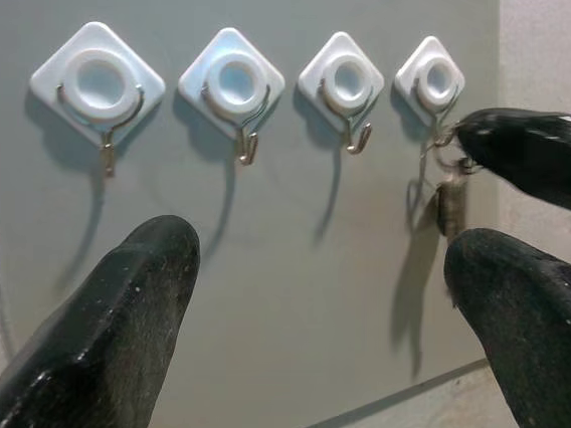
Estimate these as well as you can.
How much farther from the viewer is the spot at pixel column 305, row 0 than the spot at pixel column 520, row 340?
Options: 13 centimeters | 24 centimeters
Answer:
13 centimeters
Please tell me the depth of the spot at pixel column 444, row 362 as seen from the camera.
Options: 28 centimeters | 110 centimeters | 55 centimeters | 14 centimeters
Answer:
28 centimeters
quick q: the spot at pixel column 36, row 169 farther from cam than the spot at pixel column 265, row 191?
Options: Yes | No
Answer:
No
Depth check: which is nearer the camera, the spot at pixel column 569, row 316 or the spot at pixel column 244, row 120?
Options: the spot at pixel column 244, row 120 | the spot at pixel column 569, row 316
Answer:
the spot at pixel column 569, row 316
